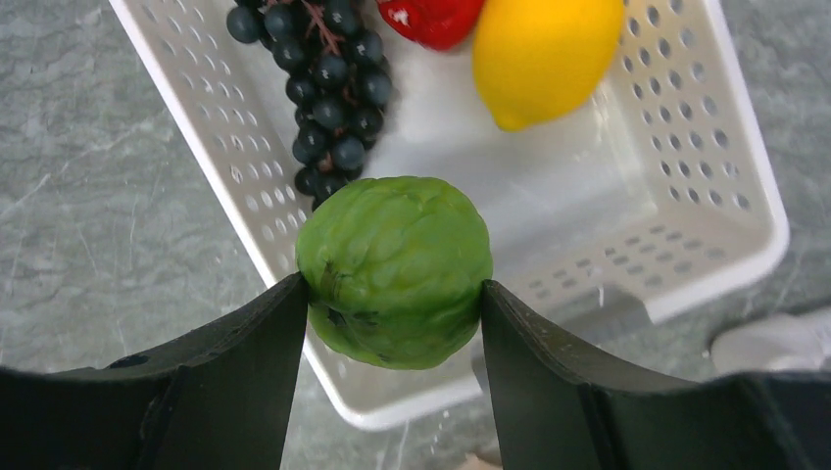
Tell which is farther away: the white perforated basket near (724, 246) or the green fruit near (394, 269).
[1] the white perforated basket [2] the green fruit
[1] the white perforated basket
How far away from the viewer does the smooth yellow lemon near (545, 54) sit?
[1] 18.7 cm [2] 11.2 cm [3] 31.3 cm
[1] 18.7 cm
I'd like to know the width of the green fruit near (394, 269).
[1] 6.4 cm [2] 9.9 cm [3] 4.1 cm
[1] 6.4 cm
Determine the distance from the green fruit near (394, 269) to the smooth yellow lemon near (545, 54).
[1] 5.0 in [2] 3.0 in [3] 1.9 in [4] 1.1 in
[1] 5.0 in
